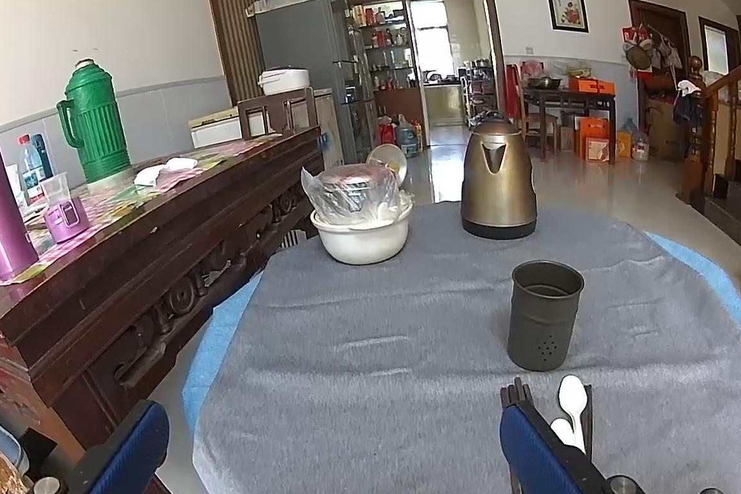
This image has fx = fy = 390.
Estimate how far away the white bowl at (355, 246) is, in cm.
69.6
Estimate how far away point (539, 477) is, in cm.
8.3
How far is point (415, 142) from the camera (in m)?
4.091
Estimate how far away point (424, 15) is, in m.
3.737
